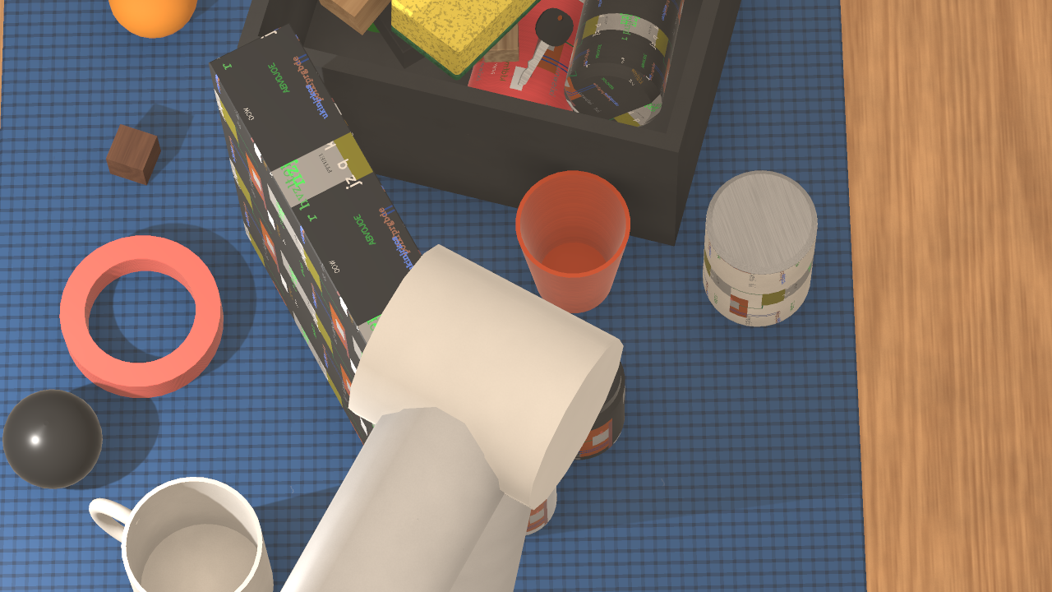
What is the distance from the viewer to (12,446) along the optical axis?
9.225ft

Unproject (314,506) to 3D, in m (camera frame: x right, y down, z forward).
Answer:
(-0.143, 0.142, 2.850)

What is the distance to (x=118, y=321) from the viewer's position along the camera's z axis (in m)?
2.90

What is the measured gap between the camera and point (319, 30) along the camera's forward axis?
9.740 ft

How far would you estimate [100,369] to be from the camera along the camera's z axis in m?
2.86

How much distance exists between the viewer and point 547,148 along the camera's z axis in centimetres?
280.5

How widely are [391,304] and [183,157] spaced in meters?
0.75

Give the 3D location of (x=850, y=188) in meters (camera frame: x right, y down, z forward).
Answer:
(0.290, -0.096, 3.778)

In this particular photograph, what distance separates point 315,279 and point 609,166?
0.25m

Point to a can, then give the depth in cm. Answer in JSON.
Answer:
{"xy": [759, 247], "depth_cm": 279.1}

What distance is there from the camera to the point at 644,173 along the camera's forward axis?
9.186 feet

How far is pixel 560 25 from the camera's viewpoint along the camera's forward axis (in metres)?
2.87

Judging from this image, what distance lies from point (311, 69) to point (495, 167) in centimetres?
25.5

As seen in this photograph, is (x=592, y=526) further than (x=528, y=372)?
Yes

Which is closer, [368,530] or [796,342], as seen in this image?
[368,530]

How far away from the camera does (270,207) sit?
8.867ft

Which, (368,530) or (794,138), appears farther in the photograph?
(794,138)

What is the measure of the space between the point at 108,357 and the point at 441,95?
302mm

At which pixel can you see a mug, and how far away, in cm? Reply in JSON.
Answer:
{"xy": [189, 538], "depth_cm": 283.9}
